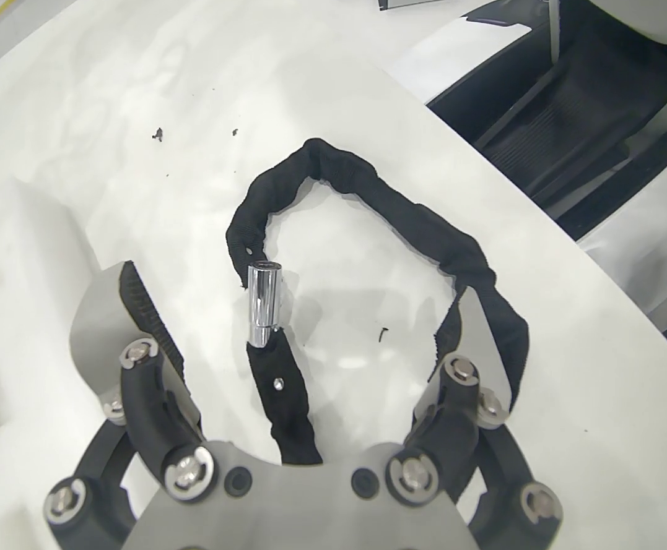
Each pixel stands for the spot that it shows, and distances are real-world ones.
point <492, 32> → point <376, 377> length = 65 centimeters.
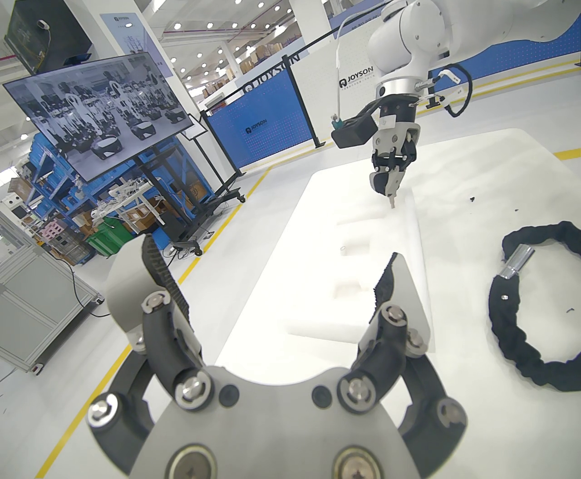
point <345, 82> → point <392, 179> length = 289 centimeters.
